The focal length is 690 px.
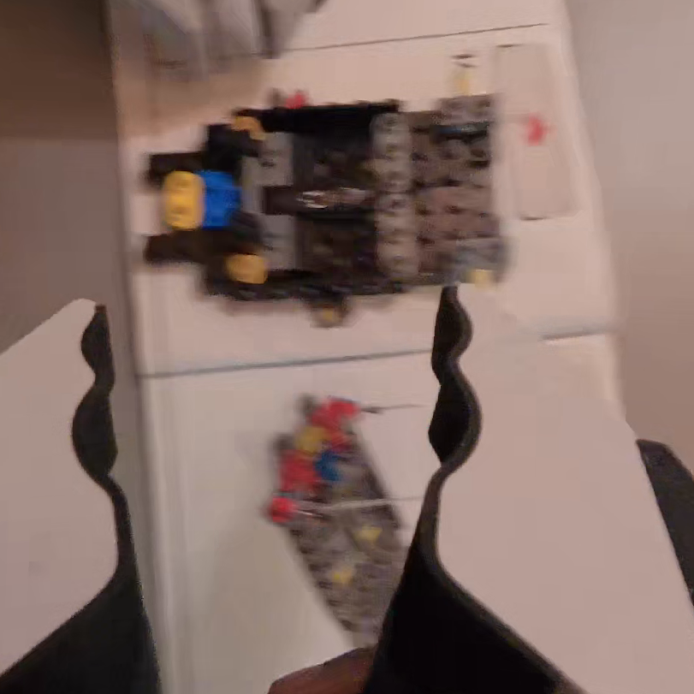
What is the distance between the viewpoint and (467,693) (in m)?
0.072

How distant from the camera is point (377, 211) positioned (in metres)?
0.187

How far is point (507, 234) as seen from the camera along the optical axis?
7.78 inches

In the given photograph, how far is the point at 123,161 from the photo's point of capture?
0.196 meters

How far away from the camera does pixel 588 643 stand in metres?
0.068

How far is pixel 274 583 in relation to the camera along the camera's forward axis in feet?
0.602

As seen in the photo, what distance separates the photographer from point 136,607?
0.238 feet

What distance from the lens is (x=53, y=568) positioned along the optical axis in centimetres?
7.0
